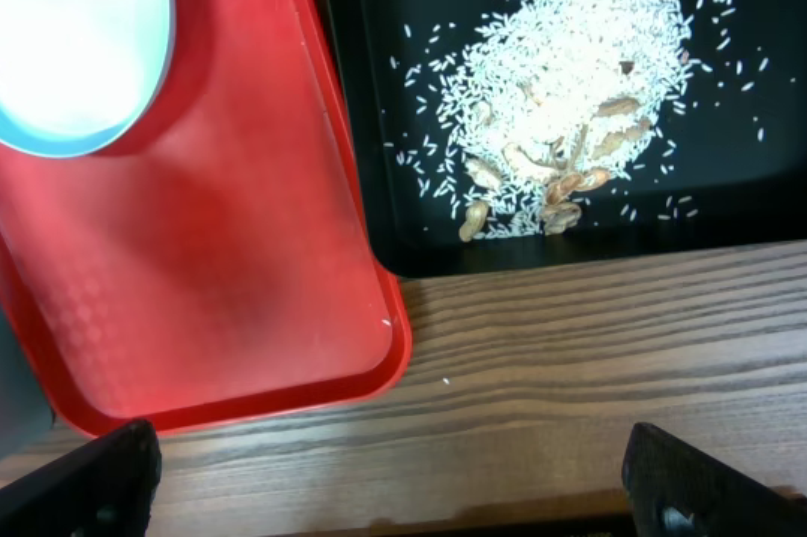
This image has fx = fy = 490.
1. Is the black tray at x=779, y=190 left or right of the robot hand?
right
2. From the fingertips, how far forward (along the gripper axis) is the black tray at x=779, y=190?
18.8 cm
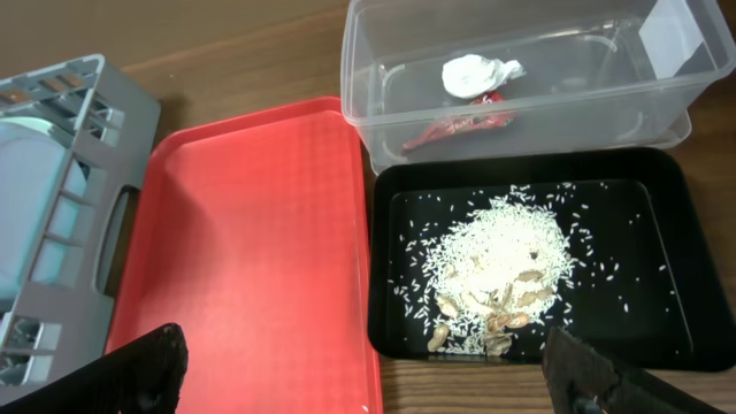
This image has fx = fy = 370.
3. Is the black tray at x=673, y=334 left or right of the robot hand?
right
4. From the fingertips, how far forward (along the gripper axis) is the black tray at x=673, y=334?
15.8 cm
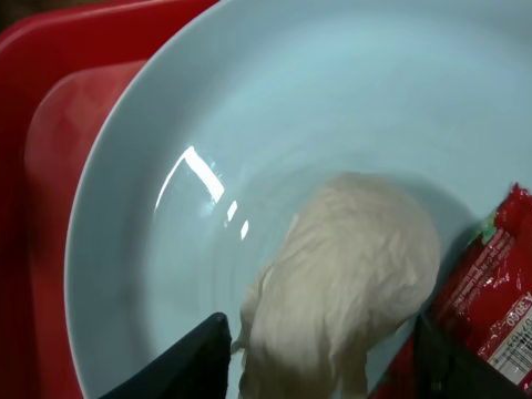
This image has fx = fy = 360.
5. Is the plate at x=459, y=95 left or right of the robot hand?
right
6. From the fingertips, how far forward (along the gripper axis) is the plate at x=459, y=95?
3.3 cm
